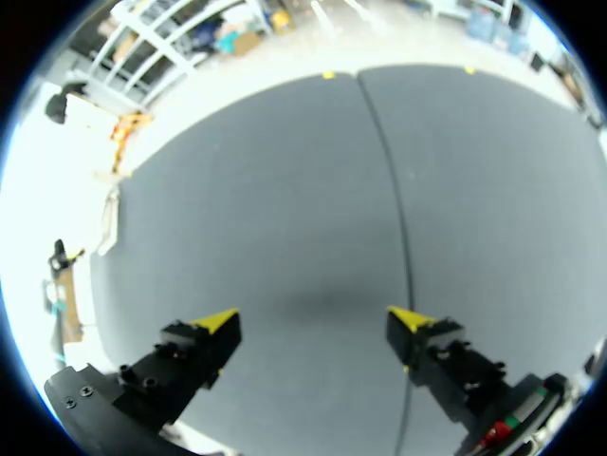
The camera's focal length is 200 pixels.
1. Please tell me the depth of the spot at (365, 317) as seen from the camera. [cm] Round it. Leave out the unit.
19
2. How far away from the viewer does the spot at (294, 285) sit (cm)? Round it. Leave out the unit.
22
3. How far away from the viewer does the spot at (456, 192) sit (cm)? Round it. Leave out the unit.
18
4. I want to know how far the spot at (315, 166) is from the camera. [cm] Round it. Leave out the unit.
23
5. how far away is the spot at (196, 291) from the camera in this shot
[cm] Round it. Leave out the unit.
26
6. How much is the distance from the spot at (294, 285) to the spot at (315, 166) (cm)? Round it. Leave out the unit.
14
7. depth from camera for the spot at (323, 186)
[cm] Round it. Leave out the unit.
22
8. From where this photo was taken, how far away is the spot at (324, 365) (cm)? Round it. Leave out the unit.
20
